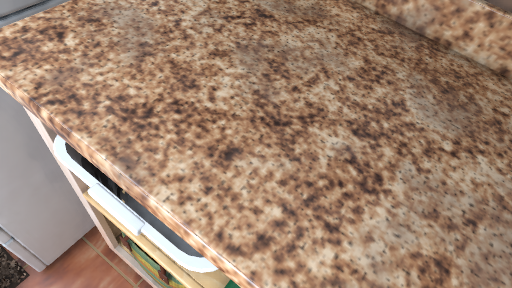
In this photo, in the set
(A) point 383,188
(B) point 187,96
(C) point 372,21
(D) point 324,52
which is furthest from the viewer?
(C) point 372,21

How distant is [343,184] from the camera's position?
1.414ft

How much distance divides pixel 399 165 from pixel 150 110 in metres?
0.361

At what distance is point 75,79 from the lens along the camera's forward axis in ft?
1.540

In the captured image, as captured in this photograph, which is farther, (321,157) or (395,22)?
(395,22)

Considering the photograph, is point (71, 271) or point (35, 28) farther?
point (71, 271)

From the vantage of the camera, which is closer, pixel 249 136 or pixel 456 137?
pixel 249 136

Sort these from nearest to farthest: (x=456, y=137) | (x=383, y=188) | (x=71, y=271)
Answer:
(x=383, y=188)
(x=456, y=137)
(x=71, y=271)

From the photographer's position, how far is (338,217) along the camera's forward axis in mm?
401

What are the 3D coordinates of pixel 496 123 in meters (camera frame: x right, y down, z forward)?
(0.407, -0.035, 0.551)

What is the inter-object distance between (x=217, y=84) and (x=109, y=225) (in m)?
0.801

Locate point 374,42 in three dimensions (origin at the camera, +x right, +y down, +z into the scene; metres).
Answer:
(0.233, -0.200, 0.641)

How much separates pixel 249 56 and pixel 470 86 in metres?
0.412

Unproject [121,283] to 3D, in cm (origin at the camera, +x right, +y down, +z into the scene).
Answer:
(-47.3, 49.1, 114.7)

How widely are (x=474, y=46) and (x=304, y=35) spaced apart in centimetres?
33.5

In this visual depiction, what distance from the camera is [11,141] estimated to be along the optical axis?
0.739 metres

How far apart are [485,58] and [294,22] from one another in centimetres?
38.0

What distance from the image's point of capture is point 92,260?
1.177 m

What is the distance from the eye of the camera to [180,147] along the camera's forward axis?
0.427 meters

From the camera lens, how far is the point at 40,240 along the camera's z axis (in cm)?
102.0

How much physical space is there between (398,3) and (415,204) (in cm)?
44.8

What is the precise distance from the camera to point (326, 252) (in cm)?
37.2

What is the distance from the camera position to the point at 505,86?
61.9 centimetres
